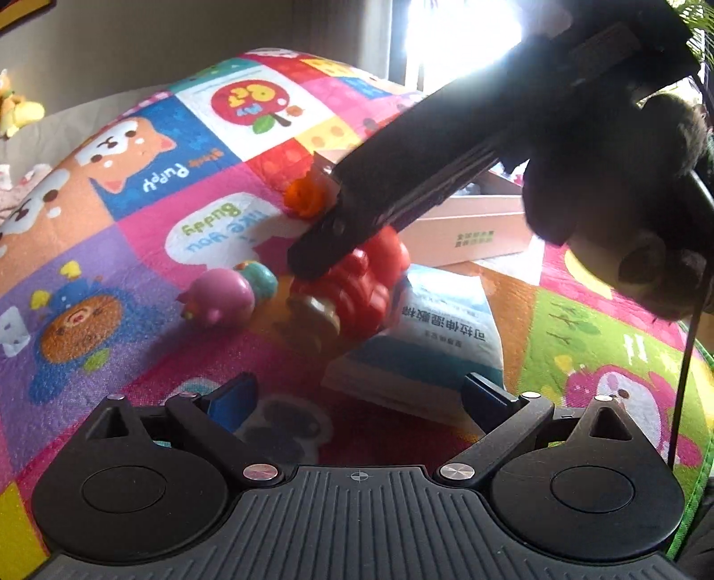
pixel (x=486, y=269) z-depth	31 centimetres
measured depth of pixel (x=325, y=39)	81 centimetres
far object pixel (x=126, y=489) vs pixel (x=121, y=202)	Pixel (x=121, y=202)
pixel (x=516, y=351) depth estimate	22 centimetres
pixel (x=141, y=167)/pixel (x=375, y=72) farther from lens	Pixel (x=375, y=72)
